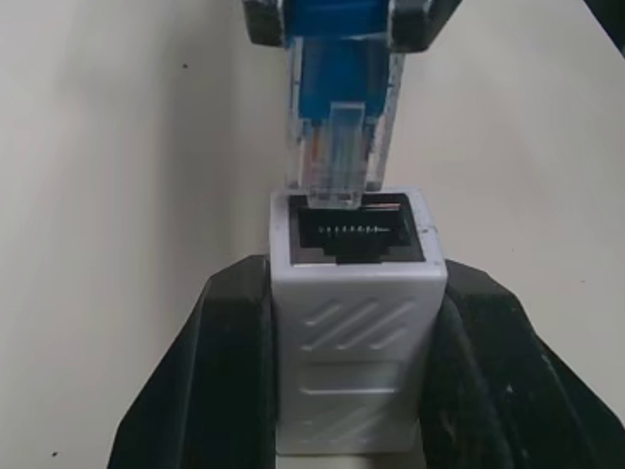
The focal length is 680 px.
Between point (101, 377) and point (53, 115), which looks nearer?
point (101, 377)

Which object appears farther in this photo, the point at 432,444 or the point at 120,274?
the point at 120,274

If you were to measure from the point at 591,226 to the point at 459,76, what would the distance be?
0.051m

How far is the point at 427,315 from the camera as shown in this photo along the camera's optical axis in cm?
8.1

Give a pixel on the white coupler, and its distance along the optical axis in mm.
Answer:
(353,314), 80 mm

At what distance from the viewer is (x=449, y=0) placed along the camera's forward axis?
0.065m

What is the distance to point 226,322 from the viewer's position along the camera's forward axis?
0.241 ft

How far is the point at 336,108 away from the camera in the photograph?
2.88 inches

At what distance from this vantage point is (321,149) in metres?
0.078

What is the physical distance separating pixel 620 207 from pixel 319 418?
0.079 meters

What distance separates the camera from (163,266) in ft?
0.382

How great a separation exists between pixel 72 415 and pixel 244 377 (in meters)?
0.041

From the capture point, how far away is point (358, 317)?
81 millimetres

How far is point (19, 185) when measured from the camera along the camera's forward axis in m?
0.129

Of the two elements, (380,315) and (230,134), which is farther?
(230,134)

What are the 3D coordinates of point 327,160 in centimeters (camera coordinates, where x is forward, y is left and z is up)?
(7.9, -0.2, 0.9)

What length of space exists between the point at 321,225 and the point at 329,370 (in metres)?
0.018

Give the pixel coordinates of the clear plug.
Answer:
(339, 134)

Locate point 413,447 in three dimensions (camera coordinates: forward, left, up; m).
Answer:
(0.095, -0.014, -0.030)
